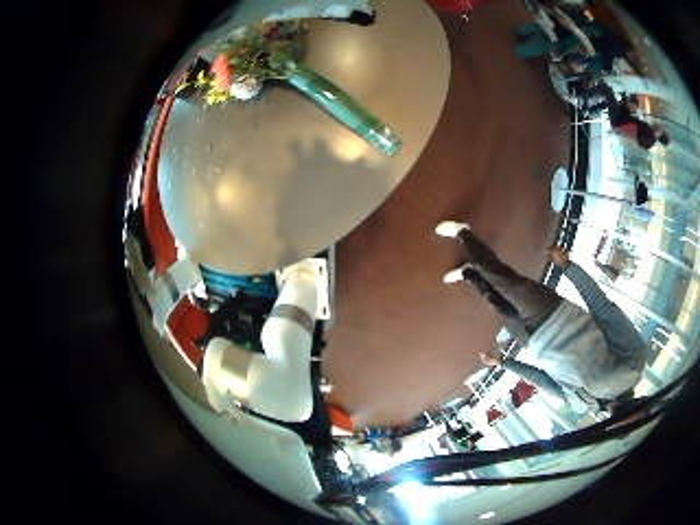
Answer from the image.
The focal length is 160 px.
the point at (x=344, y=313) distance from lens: 117.3 cm.
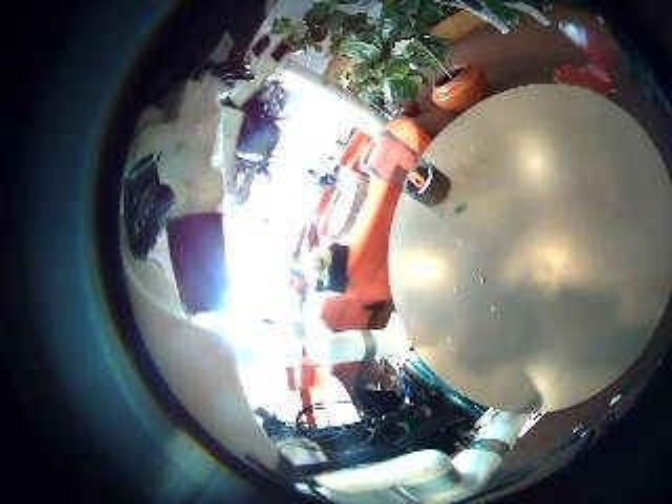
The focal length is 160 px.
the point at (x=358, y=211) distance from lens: 224.7 cm.
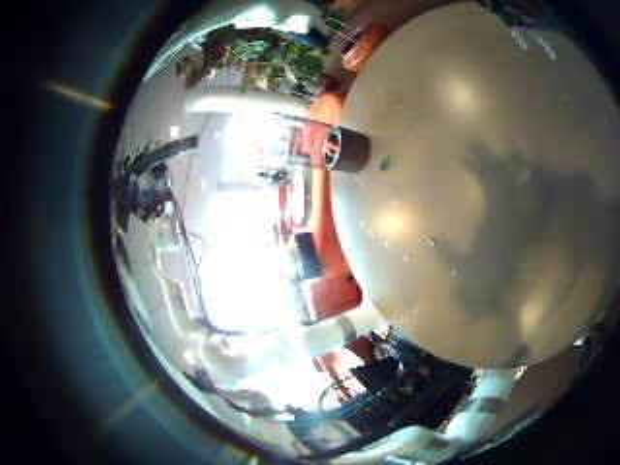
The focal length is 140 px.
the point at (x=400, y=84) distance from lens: 28.2 cm.
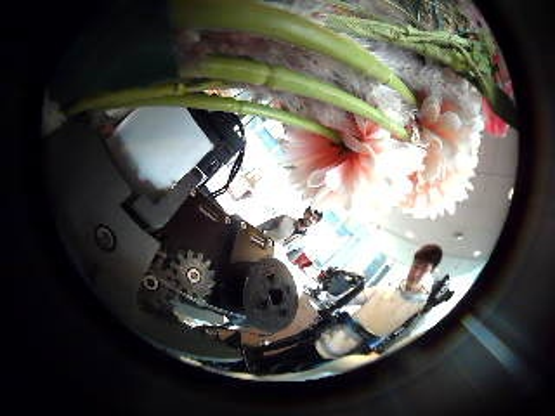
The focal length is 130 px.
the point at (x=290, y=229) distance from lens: 113.7 cm.
